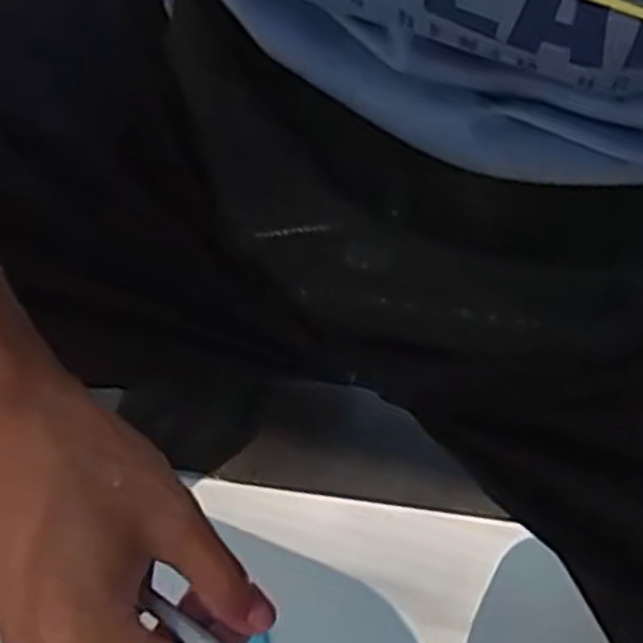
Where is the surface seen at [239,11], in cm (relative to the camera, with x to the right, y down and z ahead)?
(-2.6, -10.0, 32.2)

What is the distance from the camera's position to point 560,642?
638 millimetres

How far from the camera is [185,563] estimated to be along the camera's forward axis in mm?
315

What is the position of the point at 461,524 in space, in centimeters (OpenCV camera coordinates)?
(10.0, 14.5, 63.6)

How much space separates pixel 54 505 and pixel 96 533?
0.02 meters

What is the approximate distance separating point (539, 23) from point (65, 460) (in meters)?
0.19

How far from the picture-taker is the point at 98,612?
0.30 metres

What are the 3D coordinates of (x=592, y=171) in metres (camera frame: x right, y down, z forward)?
(0.088, -0.047, 0.300)

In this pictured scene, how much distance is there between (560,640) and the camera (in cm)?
63.9

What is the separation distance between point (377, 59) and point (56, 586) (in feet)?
0.64

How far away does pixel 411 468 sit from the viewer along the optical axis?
0.67m

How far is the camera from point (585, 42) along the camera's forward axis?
22.8 centimetres

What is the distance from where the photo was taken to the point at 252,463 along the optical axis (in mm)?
690

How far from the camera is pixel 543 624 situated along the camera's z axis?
0.65 metres

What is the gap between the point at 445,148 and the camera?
12.20 inches
